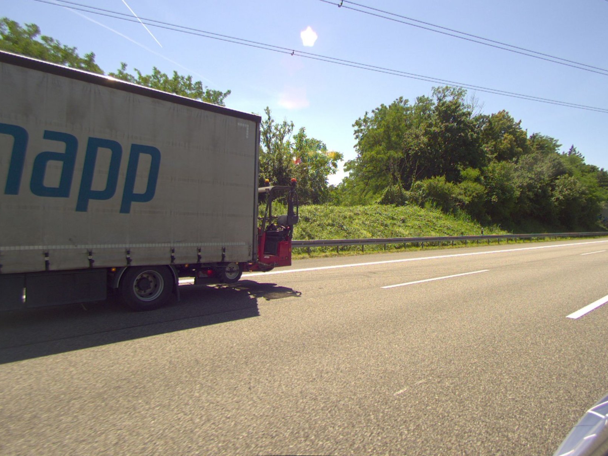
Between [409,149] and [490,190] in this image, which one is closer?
[490,190]

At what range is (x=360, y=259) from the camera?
15.9 meters

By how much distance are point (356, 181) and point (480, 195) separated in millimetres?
15772

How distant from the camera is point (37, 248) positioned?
5305 mm

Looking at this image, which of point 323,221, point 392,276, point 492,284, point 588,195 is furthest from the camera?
point 588,195

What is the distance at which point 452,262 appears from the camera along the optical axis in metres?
14.8

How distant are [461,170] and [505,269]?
3656 cm

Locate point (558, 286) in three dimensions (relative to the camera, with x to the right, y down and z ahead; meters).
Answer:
(6.06, 1.35, 9.12)

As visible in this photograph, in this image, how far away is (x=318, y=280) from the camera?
986cm

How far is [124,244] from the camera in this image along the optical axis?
20.0ft

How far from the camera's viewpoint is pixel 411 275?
11038mm

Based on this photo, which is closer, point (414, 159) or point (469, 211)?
point (469, 211)

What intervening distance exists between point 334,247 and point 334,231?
2686 millimetres

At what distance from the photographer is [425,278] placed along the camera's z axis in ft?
33.9

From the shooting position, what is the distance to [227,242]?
291 inches

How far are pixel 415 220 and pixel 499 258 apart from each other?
14.5 meters

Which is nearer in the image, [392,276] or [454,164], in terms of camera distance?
[392,276]

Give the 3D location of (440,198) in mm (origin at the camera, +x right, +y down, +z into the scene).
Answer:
(14095, -2880, 39170)

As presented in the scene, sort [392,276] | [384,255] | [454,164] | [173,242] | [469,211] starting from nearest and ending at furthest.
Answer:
[173,242]
[392,276]
[384,255]
[469,211]
[454,164]

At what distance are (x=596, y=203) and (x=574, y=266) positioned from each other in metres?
68.7

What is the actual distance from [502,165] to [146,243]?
1754 inches

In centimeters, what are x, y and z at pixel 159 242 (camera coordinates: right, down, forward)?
(-249, 24, 648)

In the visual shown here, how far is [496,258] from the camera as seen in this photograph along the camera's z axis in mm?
16752
